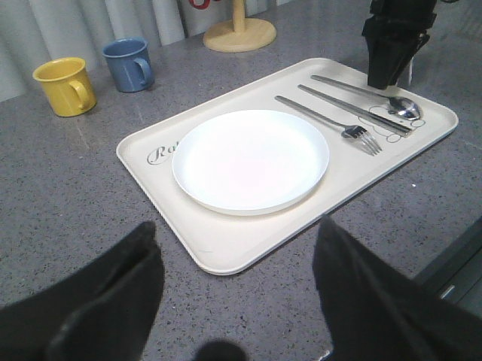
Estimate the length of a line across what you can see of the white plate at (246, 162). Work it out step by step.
Real span ≈ 18.0 cm
Edge pixels: (172, 162), (327, 162)
Span in the image = 327 - 172 = 155 px
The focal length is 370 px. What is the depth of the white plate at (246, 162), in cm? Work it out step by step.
Depth = focal length * real span / span in the image = 370 * 18.0 / 155 = 43.0 cm
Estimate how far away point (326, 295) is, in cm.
10.5
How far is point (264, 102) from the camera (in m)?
0.56
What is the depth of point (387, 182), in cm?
40.6
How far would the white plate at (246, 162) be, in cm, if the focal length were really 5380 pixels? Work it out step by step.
Depth = focal length * real span / span in the image = 5380 * 18.0 / 155 = 624.8 cm
